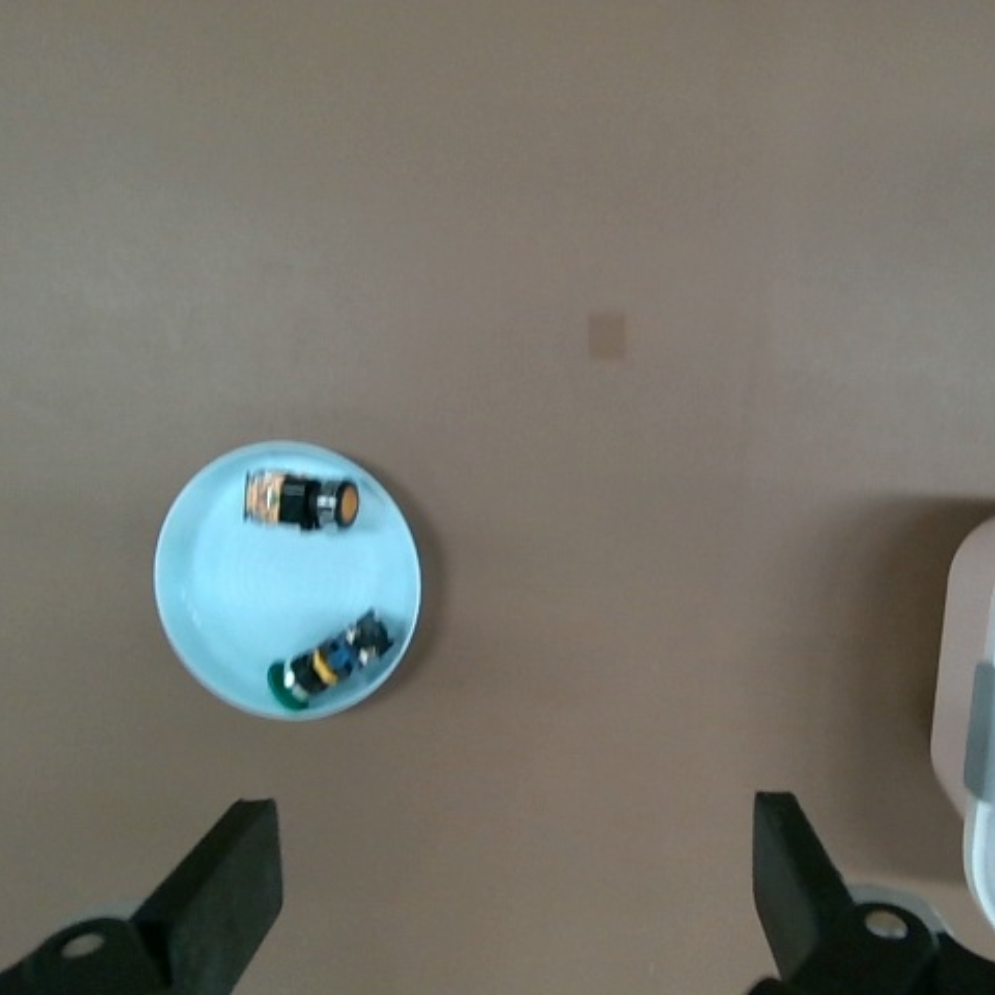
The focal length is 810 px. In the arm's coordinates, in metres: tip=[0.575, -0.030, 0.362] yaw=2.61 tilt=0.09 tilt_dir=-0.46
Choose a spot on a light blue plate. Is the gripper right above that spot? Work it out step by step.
Light blue plate: at (249, 595)
Spot straight below the gripper: (609, 546)
Error right in the picture ~ -0.251 m
Error up in the picture ~ -0.033 m
Picture right, in the arm's axes = (cos(yaw), sin(yaw)) = (cos(2.61), sin(2.61)) = (-0.862, 0.507)
Picture up, in the arm's axes = (-sin(yaw), cos(yaw)) = (-0.507, -0.862)
Move = error right * picture right + error up * picture up = -0.251 * (-0.862, 0.507) + (-0.033) * (-0.507, -0.862) = (0.233, -0.099) m
Goal = tip + move = (0.575, -0.030) + (0.233, -0.099) = (0.808, -0.129) m
Distance to move = sqrt(0.233**2 + (-0.099)**2) = 0.253 m
Lined up (within 0.02 m)? 0.253 >= 0.02, so no
